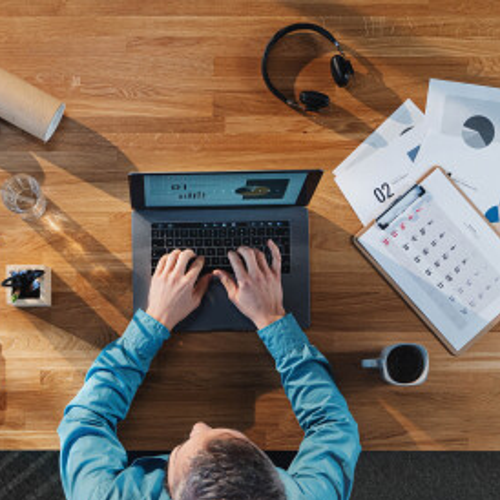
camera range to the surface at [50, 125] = 141 centimeters
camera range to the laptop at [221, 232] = 143 centimeters
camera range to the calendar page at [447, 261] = 145 centimeters
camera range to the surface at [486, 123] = 146 centimeters
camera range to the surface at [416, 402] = 145 centimeters
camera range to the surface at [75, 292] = 146 centimeters
